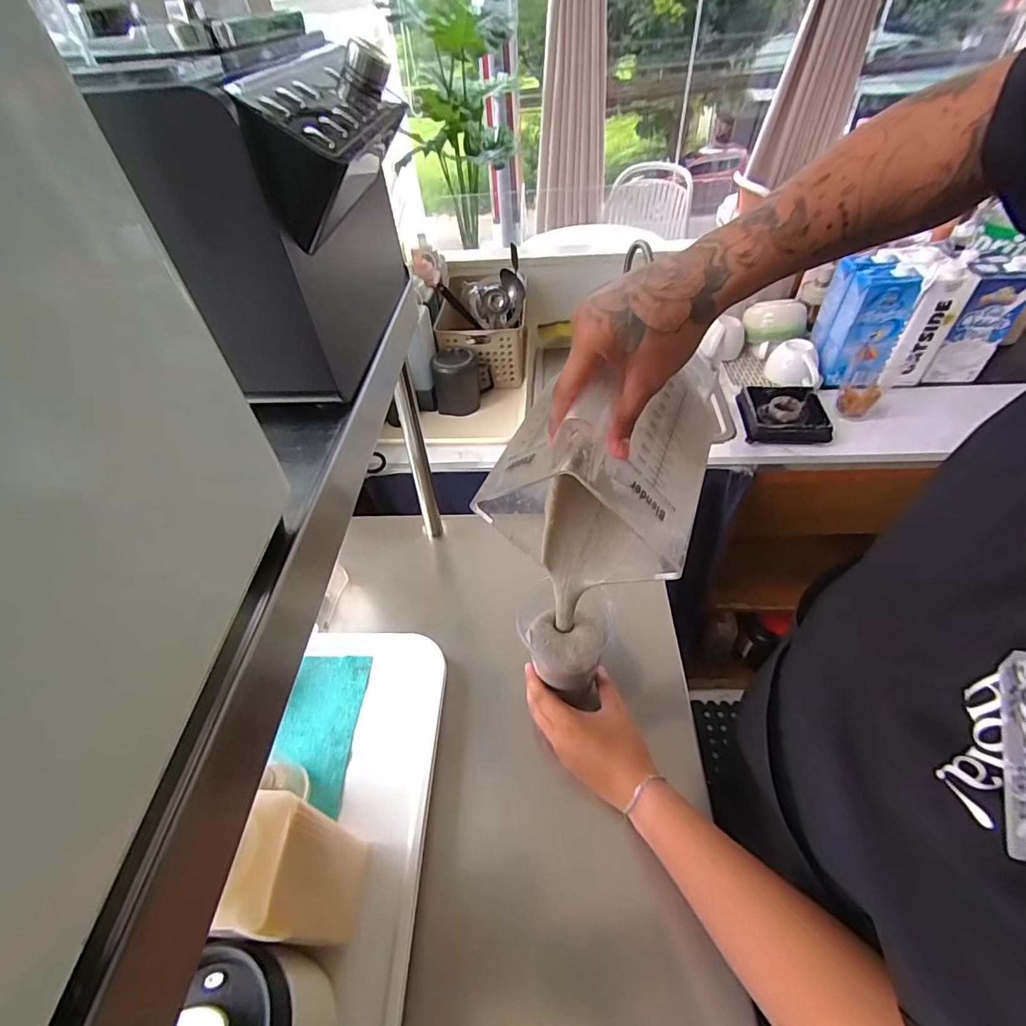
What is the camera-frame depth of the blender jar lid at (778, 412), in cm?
91.3
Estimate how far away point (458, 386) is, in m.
0.958
